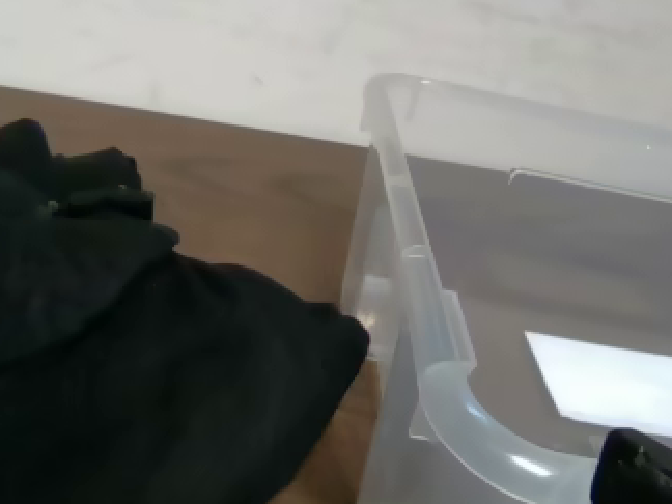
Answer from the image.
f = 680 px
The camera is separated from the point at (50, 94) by 0.571 m.
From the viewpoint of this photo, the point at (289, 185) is 0.536 m away.
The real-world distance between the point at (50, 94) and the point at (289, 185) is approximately 0.235 m.
